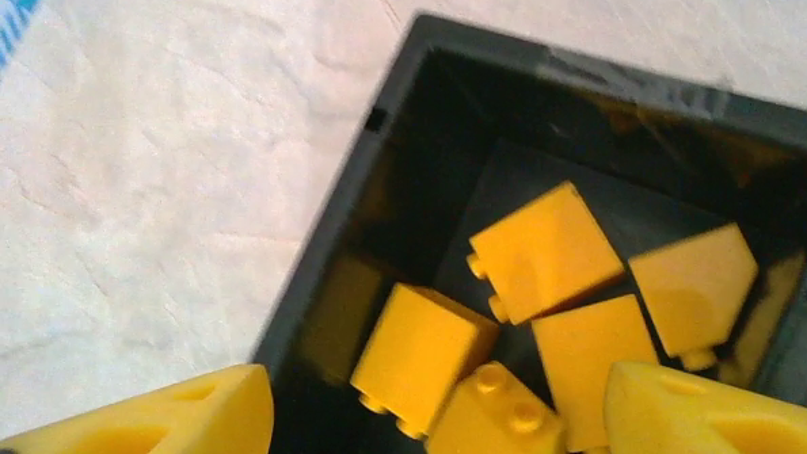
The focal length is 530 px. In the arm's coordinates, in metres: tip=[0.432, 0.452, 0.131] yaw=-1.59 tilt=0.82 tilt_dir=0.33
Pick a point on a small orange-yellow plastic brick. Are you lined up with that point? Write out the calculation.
Small orange-yellow plastic brick: pixel (540, 256)
Spot straight below the gripper: (519, 375)
Error right in the image: about 0.007 m
Error up in the image: about 0.035 m
Image right, in the arm's axes = (cos(yaw), sin(yaw)) = (cos(-1.59), sin(-1.59)) = (-0.019, -1.000)
Image up, in the arm's axes = (-sin(yaw), cos(yaw)) = (1.000, -0.019)
Move = error right * image right + error up * image up = 0.007 * (-0.019, -1.000) + 0.035 * (1.000, -0.019) = (0.035, -0.008) m
Target = tip + move = (0.432, 0.452) + (0.035, -0.008) = (0.467, 0.444) m
Distance to move = sqrt(0.035^2 + (-0.008)^2) = 0.036 m
Lined up (within 0.02 m)? 0.036 >= 0.02, so no
